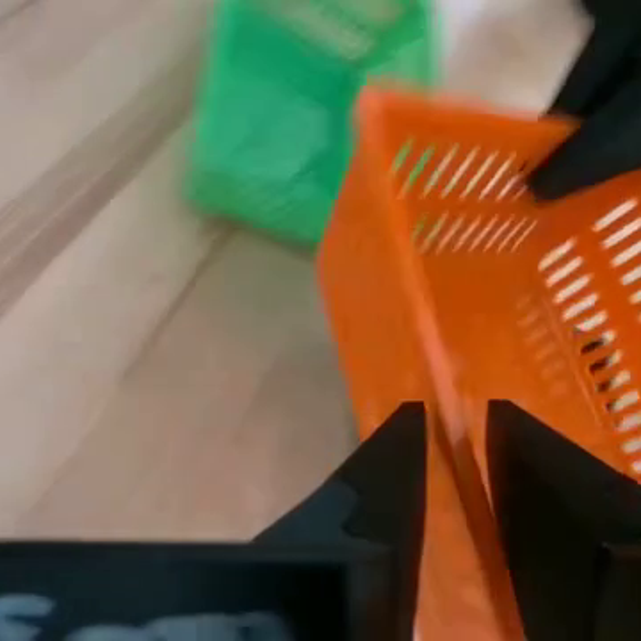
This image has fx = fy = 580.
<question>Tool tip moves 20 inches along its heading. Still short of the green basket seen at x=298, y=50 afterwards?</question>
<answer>no</answer>
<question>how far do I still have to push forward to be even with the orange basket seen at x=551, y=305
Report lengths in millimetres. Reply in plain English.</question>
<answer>Counting only the direction the gripper points, the orange basket seen at x=551, y=305 is ahead of the jaw tips by 90 millimetres.</answer>
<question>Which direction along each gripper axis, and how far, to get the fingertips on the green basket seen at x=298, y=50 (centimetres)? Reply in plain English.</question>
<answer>The hand-frame displacement from the fingertips to the green basket seen at x=298, y=50 is 6.6 centimetres to the left, 8.5 centimetres up and 25.2 centimetres forward.</answer>
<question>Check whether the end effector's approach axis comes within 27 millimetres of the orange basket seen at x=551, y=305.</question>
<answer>no</answer>
